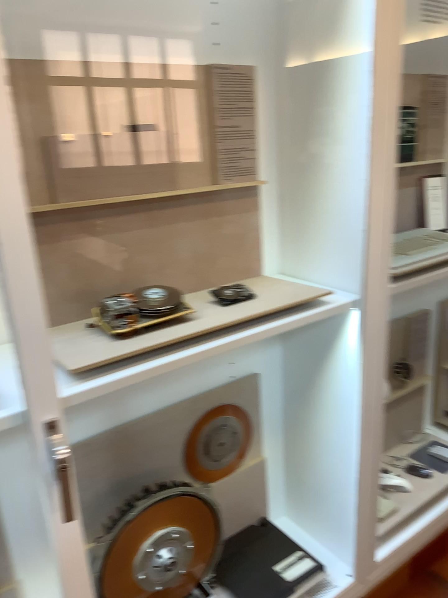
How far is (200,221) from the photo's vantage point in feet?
4.60

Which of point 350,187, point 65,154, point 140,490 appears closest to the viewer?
point 65,154

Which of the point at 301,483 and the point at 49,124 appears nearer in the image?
the point at 49,124

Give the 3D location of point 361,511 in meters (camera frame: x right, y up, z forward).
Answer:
(0.44, -0.69, 1.56)

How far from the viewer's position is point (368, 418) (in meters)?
1.44

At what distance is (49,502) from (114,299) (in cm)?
43

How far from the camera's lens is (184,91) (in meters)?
1.32

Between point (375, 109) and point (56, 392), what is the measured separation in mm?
969

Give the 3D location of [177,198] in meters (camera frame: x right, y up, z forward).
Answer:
(-0.12, 0.26, 1.36)

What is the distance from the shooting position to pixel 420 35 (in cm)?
181

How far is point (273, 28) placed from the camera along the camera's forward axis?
4.61 feet

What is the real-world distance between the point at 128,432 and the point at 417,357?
50.4 inches

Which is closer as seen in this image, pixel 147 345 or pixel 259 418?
pixel 147 345

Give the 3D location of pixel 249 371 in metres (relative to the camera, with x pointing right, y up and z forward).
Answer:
(0.09, -0.26, 1.66)

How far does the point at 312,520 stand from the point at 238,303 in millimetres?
956

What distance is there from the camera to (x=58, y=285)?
3.91 ft

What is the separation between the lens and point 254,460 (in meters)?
1.76

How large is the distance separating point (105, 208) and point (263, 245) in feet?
1.69

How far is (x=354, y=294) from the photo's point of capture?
135cm

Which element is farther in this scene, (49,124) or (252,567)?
(252,567)

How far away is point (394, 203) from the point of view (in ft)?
6.12

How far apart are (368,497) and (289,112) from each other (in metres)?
1.20

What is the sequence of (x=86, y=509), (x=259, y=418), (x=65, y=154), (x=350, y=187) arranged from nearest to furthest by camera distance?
(x=65, y=154), (x=350, y=187), (x=86, y=509), (x=259, y=418)
